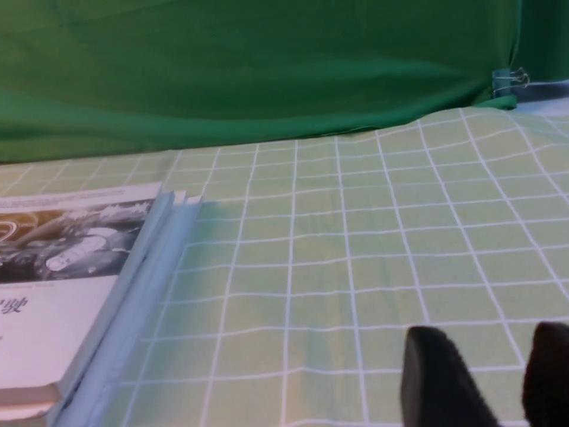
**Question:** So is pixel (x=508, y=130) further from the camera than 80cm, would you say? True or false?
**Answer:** False.

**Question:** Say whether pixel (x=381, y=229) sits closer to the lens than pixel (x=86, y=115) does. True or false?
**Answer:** True.

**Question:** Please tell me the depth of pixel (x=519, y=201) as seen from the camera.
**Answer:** 41.4cm.

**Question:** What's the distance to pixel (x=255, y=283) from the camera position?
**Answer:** 37.6cm.

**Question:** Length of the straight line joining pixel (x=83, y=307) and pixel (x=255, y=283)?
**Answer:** 11.3cm.

